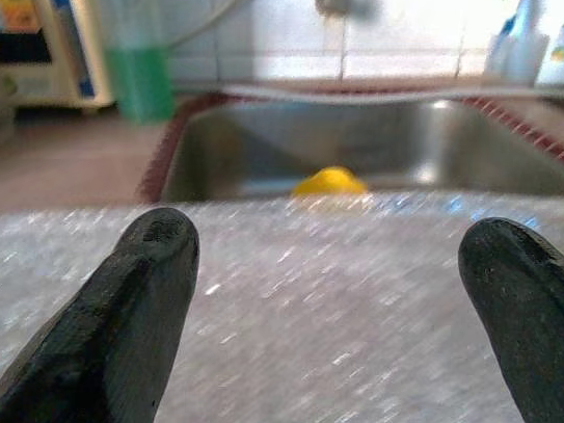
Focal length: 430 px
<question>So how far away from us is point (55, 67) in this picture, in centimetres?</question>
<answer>It's about 44.7 centimetres away.</answer>
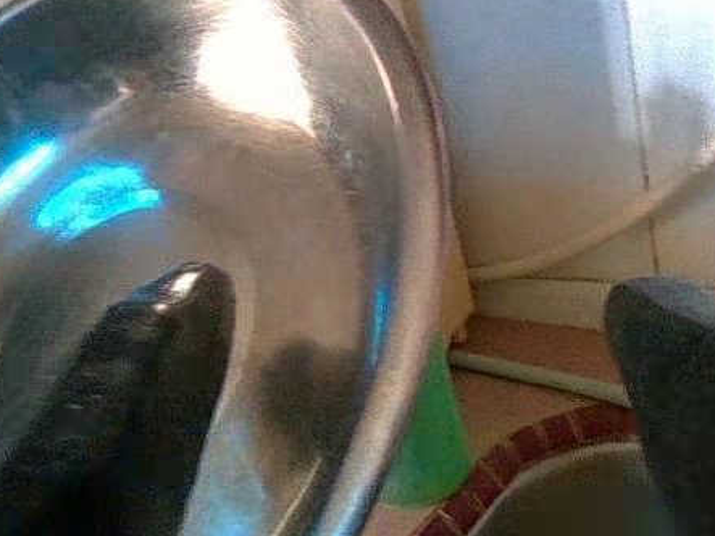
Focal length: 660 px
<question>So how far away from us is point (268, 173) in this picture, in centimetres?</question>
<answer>It's about 13.7 centimetres away.</answer>
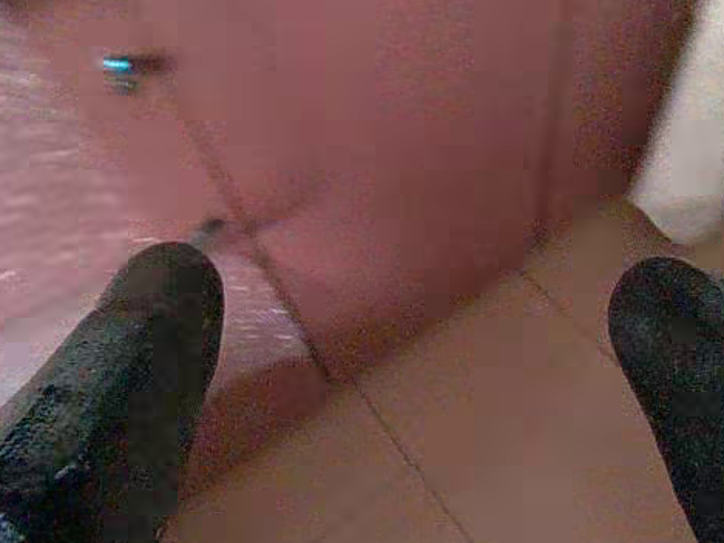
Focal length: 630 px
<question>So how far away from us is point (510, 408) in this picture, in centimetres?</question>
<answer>It's about 83.2 centimetres away.</answer>
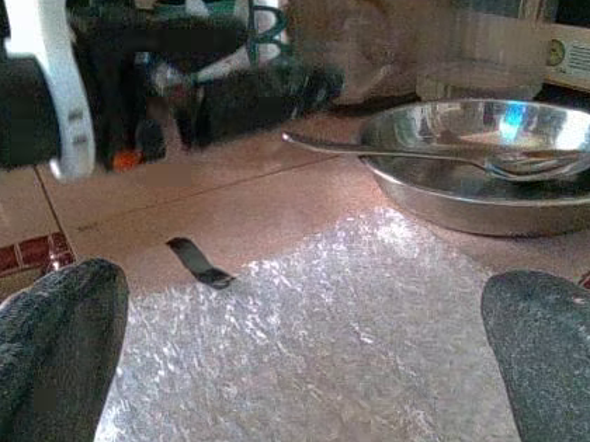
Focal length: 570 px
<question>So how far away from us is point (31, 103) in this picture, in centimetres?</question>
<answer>It's about 18.6 centimetres away.</answer>
